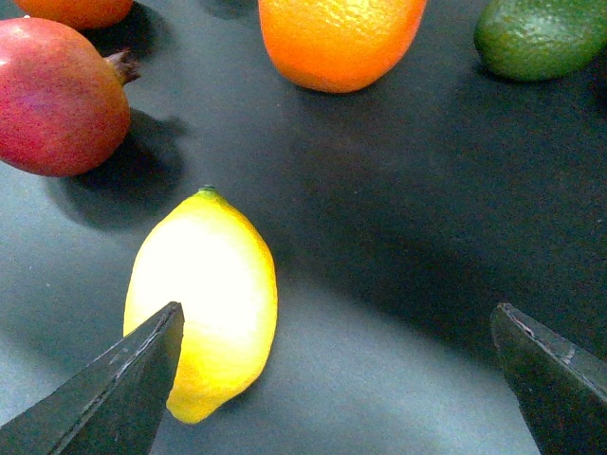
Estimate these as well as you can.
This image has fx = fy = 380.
Query: For pointing straight at the orange at pixel (x=334, y=46), is the needed shift up or down in the camera frame?
A: up
B: down
Result: A
Query: To point the jaws dead-on at the red round fruit at pixel (x=64, y=104), how much should they move horizontally and vertically in the gripper frame?
A: 122 mm to the left, then 33 mm up
B: 122 mm to the right, then 33 mm down
C: 122 mm to the right, then 33 mm up
D: 122 mm to the left, then 33 mm down
Result: A
Query: Work out how far the red round fruit at pixel (x=64, y=104) is from the camera's viewpoint.
A: 366 mm
B: 178 mm
Result: B
Query: Quick one: is the lemon at pixel (x=205, y=260) leftward of the tool tip?
A: Yes
B: No
Result: A
